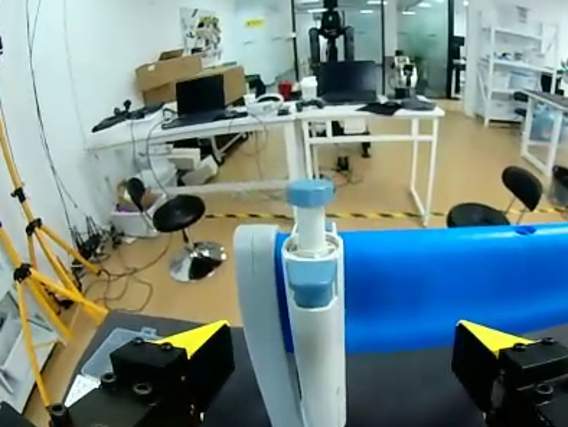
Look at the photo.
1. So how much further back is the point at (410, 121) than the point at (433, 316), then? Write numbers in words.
Three hundred fifty-five centimetres
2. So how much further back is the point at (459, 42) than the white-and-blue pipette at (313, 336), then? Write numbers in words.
Four hundred five centimetres
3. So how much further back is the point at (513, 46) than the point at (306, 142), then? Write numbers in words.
One hundred twenty-seven centimetres
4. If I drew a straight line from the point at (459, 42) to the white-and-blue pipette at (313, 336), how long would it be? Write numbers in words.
Five hundred ninety-three centimetres
